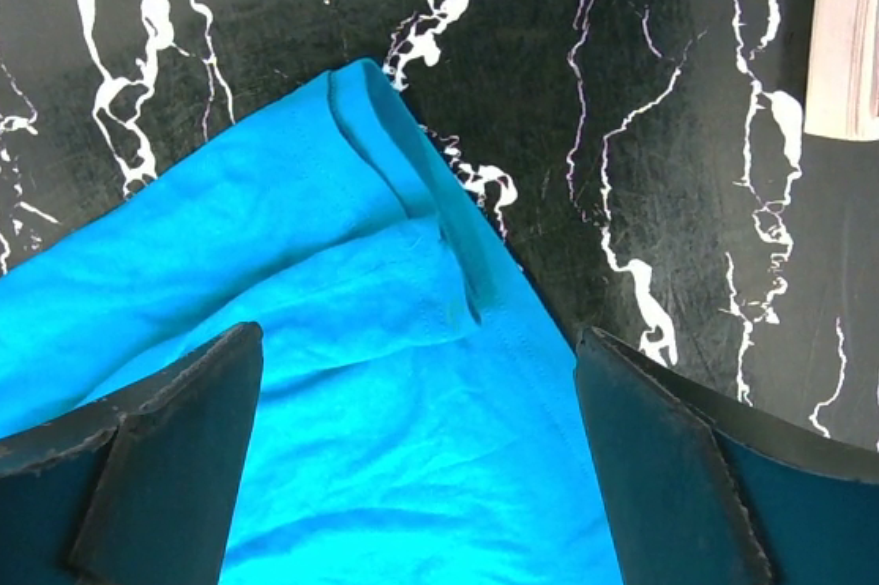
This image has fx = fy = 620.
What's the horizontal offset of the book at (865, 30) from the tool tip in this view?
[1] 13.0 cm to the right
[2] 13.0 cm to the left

1

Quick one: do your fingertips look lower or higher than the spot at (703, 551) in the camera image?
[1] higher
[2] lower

1

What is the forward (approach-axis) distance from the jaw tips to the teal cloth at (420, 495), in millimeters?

14 mm

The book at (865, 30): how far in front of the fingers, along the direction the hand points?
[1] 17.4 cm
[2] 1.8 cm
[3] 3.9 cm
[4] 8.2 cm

4

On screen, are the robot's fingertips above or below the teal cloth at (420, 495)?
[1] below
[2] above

2

